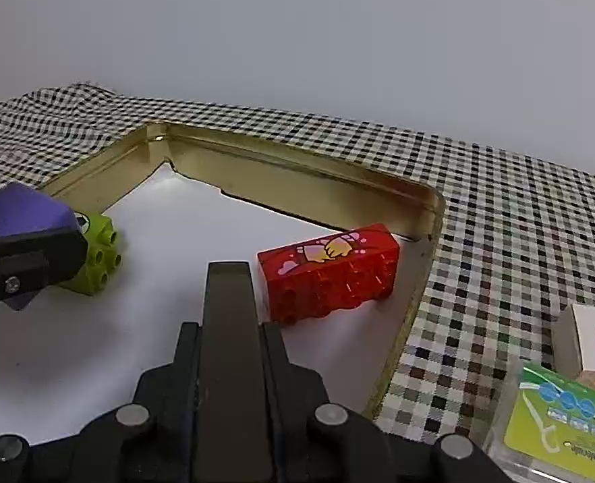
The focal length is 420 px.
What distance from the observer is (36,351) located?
17.5 cm

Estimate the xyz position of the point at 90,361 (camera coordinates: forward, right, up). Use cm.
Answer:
(17.5, -9.6, -5.9)

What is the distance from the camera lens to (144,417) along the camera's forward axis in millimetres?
76

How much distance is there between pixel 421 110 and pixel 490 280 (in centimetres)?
19.9

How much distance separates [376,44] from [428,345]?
26.9cm

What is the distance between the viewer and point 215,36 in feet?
1.240

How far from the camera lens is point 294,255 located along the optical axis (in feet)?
0.615

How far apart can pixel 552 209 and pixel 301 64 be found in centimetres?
26.5

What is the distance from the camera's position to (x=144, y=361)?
0.178 meters

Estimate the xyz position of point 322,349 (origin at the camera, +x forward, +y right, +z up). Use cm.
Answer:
(19.4, 1.3, -5.1)

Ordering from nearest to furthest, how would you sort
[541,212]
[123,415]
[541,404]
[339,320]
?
[123,415]
[541,404]
[339,320]
[541,212]

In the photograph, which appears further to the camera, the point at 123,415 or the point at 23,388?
the point at 23,388

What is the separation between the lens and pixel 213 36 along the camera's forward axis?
37.8cm

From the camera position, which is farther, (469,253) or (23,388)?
(469,253)

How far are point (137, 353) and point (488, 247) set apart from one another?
224 mm

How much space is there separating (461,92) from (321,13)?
0.147 metres

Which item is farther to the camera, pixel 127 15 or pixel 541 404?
pixel 127 15

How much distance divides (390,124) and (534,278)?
0.716 ft

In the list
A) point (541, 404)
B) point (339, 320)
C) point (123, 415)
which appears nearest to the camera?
point (123, 415)

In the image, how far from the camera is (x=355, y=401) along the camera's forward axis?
6.79 inches

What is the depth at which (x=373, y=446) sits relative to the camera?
0.241 ft

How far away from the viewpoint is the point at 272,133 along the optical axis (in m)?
0.387

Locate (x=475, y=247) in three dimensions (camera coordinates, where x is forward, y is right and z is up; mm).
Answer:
(261, 120, -5)
